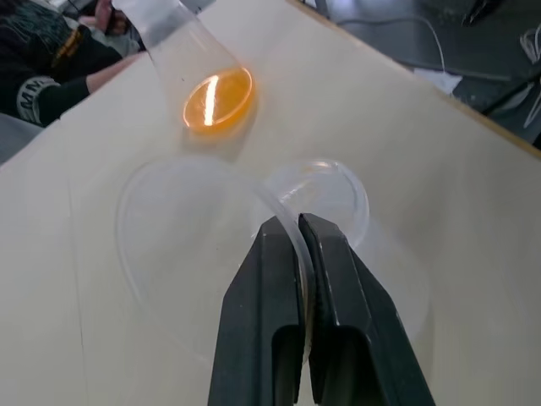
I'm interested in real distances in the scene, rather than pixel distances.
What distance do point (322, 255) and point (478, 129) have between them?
25.1 cm

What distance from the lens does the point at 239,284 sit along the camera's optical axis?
66 millimetres

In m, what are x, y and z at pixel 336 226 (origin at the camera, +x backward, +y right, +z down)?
(-0.082, 0.016, 0.005)

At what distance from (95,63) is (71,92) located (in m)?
0.189

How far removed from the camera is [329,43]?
0.379m

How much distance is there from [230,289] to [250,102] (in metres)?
0.339

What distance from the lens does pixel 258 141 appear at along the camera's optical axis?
0.347 m

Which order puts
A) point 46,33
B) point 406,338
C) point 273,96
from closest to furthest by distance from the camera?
point 406,338, point 273,96, point 46,33

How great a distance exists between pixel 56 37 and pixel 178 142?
78.5cm

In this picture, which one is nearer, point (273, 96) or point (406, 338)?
point (406, 338)

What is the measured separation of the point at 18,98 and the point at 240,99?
2.356ft

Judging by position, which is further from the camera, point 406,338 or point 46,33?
point 46,33

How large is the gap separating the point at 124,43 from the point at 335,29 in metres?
0.841

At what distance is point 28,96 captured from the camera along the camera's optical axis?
78.9cm

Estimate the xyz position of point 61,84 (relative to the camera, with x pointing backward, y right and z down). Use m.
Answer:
(-0.815, -0.517, -0.299)

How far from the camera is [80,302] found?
1.131 ft

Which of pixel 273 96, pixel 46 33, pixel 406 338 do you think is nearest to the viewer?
pixel 406 338

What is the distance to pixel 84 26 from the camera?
37.46 inches

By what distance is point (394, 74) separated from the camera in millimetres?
320

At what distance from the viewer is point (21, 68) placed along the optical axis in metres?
0.804

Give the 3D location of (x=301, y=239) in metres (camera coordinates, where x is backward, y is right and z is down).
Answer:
(-0.077, 0.007, 0.008)

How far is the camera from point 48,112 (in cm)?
80.0
